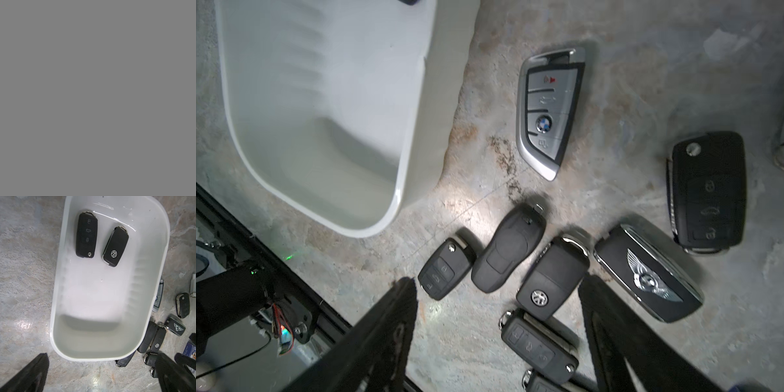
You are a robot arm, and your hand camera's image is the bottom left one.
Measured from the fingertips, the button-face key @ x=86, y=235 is 7 inches away.
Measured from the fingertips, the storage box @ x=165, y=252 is 7 inches away.
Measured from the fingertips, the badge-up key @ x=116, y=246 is 7 inches away.
